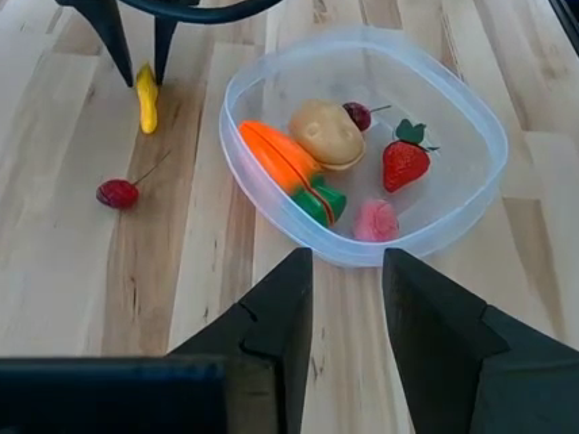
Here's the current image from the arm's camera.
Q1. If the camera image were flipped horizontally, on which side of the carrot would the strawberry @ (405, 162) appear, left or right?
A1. left

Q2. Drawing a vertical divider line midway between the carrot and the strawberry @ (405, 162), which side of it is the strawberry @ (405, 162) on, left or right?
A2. right

